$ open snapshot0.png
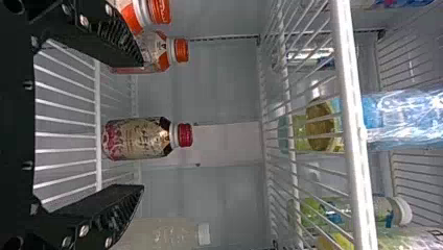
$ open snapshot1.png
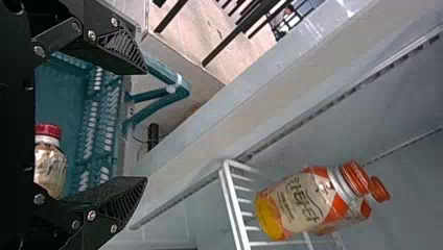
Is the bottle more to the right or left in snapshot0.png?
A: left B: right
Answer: A
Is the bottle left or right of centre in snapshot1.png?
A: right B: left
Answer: A
